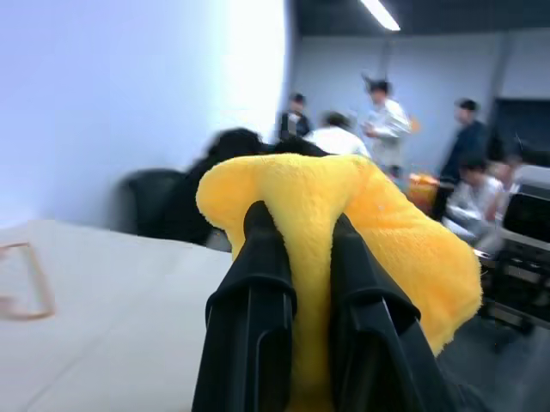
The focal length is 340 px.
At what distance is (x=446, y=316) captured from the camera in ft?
0.33

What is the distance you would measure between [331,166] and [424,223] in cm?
4.2

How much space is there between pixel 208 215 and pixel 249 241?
48 mm

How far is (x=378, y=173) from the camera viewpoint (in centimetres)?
12.1

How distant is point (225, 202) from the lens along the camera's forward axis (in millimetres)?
109

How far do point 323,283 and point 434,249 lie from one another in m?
0.05

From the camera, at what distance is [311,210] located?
7.5 centimetres

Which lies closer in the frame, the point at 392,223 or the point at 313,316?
the point at 313,316

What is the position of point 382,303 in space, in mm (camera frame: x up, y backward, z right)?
(-17, -61, 19)

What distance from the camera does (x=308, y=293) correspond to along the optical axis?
2.63 inches

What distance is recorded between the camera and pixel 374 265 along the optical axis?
6.7 cm

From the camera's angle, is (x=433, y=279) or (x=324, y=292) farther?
(x=433, y=279)

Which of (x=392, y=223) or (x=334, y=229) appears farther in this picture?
(x=392, y=223)

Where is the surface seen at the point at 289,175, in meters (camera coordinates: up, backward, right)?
(0.008, -0.084, 0.004)

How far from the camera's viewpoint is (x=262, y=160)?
9.8 centimetres

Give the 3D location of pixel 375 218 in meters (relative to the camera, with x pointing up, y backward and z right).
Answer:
(-0.003, -0.108, 0.032)

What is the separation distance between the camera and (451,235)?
0.11 meters

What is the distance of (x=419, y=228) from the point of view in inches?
4.29
